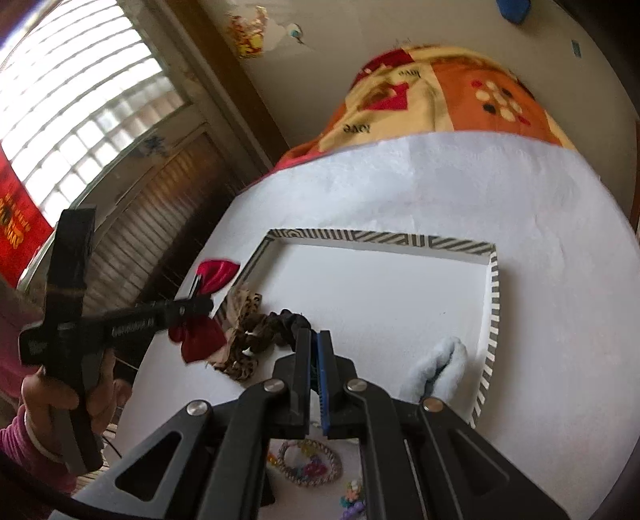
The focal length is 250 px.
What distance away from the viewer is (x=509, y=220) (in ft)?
0.804

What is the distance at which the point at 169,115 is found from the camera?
469 millimetres

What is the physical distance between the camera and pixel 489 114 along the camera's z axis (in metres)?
0.270

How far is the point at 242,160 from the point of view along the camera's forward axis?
71.0 centimetres

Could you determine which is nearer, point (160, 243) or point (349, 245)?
point (349, 245)

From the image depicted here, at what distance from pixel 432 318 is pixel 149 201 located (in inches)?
23.97

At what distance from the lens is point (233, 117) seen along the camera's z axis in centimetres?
63.1

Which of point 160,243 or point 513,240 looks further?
point 160,243

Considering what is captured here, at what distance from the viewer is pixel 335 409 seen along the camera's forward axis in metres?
0.070

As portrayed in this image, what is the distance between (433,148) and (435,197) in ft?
0.288

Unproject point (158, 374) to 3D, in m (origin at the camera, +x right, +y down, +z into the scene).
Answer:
(-0.266, 0.179, 0.348)

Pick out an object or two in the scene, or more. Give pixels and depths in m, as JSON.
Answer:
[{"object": "leopard-print scrunchie", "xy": [240, 352], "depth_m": 0.281}, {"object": "white cloth", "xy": [401, 180], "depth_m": 0.334}, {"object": "bow", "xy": [202, 335], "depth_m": 0.198}, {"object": "black scrunchie", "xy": [289, 320], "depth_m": 0.279}, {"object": "pale blue scrunchie", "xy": [440, 366], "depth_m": 0.168}, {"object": "tray", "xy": [494, 304], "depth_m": 0.185}]

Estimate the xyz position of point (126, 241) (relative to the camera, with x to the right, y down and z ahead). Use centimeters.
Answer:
(-41.5, -7.2, 44.2)

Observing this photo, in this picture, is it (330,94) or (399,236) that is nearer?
(399,236)

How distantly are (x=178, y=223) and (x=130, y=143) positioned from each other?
0.252 meters

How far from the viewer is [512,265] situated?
0.721 ft

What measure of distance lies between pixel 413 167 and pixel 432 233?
0.111 metres

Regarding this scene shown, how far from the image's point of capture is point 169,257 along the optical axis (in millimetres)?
547
